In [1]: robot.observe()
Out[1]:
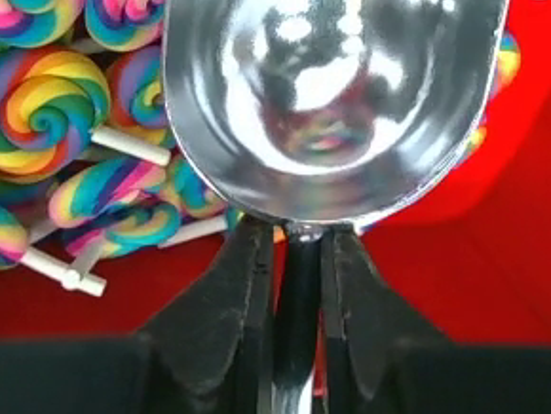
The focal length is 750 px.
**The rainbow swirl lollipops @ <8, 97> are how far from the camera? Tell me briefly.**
Maybe 0.144 m.

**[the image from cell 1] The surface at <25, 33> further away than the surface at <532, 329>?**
Nope.

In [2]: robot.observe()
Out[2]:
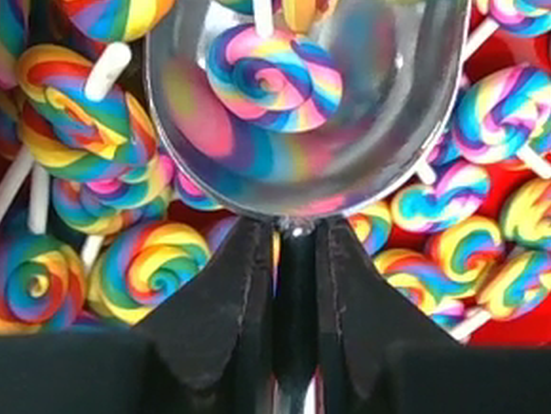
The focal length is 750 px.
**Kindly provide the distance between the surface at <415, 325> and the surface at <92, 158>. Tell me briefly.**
Just about 0.098 m.

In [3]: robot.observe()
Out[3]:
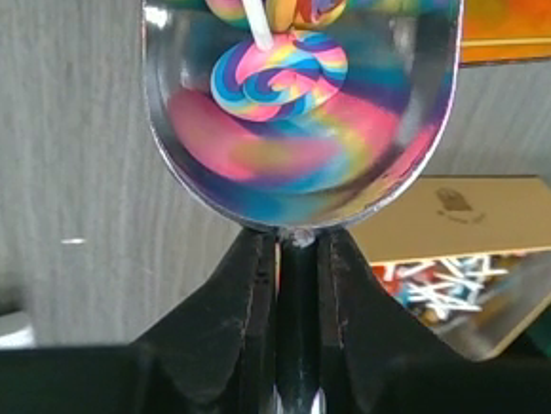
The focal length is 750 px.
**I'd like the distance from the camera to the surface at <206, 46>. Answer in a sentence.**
The camera is 0.127 m from the surface at <206, 46>.

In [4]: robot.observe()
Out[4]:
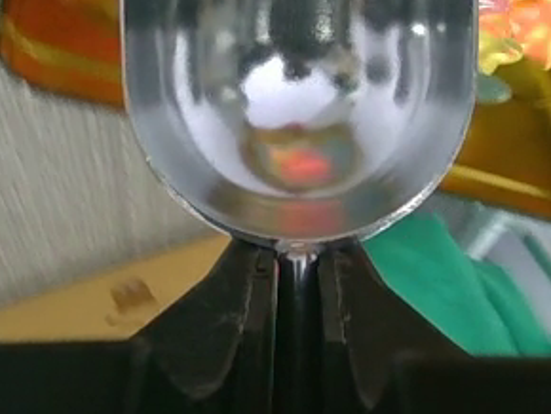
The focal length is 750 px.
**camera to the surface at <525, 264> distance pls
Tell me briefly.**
0.647 m or so.

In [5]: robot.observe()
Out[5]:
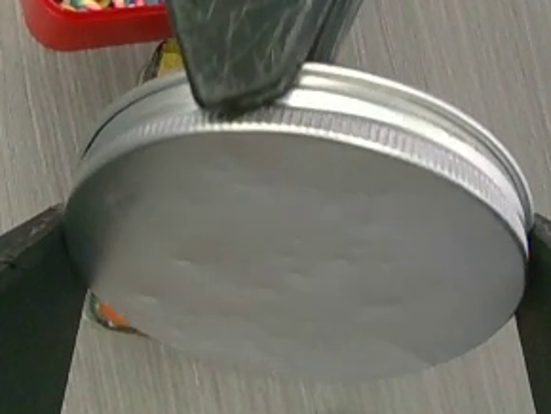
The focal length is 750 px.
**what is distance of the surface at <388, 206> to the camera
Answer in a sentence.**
The surface at <388, 206> sits about 0.111 m away.

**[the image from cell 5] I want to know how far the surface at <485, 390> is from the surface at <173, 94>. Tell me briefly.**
Approximately 0.482 m.

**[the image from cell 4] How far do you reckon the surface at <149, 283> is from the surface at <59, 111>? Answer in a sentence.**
It comes to 0.131 m.

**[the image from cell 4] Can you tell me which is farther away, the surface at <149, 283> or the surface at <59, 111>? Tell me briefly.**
The surface at <149, 283>, I'd say.

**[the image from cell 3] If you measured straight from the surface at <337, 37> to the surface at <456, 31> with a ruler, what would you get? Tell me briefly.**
Straight line: 0.022 m.

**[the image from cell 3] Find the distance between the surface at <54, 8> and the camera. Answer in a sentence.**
I'd estimate 0.216 m.

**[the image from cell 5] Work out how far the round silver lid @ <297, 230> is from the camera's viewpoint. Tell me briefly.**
0.118 m, roughly.

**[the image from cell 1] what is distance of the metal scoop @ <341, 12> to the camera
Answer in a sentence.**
It's about 0.126 m away.

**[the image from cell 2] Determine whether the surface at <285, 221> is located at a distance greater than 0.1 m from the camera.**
Yep.

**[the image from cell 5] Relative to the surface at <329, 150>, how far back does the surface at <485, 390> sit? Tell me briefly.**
0.436 m behind.

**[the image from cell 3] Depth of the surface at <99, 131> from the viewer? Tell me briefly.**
About 0.260 m.

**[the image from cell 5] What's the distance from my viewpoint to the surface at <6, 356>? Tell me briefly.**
0.114 m.

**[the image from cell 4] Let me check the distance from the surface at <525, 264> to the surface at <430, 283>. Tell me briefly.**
0.201 m or so.

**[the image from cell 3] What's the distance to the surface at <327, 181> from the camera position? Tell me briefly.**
About 0.132 m from the camera.

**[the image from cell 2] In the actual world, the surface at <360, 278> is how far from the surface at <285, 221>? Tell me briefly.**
0.025 m or so.

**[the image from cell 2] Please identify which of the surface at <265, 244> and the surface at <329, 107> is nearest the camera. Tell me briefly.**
the surface at <265, 244>

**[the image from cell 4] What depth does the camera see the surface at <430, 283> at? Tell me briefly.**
0.484 m from the camera.

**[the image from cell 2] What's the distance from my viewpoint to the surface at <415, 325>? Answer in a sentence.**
Its depth is about 0.088 m.

